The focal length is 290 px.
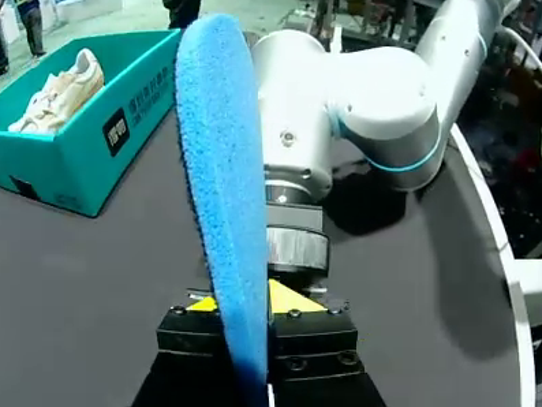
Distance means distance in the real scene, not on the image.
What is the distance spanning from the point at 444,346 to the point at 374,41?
85.89 inches

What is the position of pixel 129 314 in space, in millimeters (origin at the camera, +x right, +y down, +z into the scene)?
(-157, 128, 279)

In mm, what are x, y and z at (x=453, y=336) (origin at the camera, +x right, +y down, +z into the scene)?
(222, 170, 276)

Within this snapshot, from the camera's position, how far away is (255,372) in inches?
2.93

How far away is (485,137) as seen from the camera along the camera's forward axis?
183.4 cm

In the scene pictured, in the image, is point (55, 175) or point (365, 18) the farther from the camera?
point (365, 18)

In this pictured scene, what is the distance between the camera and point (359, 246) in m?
0.360

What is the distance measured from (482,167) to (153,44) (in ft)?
6.581

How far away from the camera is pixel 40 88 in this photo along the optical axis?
41.8cm

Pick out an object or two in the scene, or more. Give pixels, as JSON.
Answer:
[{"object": "insole", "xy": [219, 150]}]

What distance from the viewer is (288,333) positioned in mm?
81

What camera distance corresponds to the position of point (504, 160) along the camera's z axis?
1655mm

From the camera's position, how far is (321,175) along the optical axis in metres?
0.241

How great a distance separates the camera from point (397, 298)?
1.028ft

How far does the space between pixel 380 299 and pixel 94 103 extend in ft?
1.392

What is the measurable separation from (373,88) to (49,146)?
13.72 inches

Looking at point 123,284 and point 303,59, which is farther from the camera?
point 123,284
